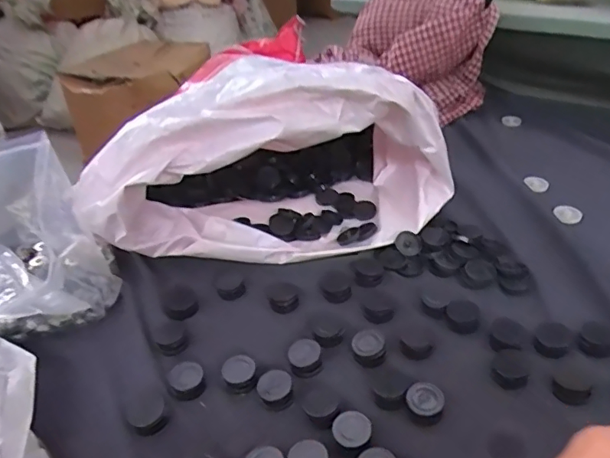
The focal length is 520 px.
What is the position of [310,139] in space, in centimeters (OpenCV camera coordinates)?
(0.6, -10.5, 60.4)

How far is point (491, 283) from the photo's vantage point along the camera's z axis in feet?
1.941

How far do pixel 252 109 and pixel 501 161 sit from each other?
1.478 feet

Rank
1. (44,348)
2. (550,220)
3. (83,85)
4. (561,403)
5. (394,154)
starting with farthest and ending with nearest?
(83,85) > (394,154) > (550,220) > (44,348) > (561,403)

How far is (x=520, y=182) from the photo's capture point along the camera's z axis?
2.501 feet

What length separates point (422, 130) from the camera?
2.102 feet

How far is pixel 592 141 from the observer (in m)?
0.889

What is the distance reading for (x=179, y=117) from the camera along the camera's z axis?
1.945 feet

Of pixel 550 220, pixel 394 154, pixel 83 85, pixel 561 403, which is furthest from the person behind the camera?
pixel 83 85

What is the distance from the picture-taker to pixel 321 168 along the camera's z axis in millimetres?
782

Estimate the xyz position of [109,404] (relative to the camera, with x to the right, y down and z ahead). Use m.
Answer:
(-0.183, 0.164, 0.482)

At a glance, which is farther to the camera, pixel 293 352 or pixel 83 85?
pixel 83 85

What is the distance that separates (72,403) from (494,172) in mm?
641

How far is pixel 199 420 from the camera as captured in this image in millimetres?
477

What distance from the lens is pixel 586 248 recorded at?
0.636 metres

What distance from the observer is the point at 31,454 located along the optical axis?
18.60 inches

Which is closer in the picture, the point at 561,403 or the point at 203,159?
the point at 561,403

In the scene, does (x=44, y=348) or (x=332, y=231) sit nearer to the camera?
(x=44, y=348)

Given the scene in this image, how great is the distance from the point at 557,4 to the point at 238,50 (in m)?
0.585

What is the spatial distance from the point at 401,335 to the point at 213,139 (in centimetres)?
29.5

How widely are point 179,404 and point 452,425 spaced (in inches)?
9.89

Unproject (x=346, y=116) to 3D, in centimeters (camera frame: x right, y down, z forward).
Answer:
(4.9, -13.3, 60.8)

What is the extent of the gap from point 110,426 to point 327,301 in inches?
10.07
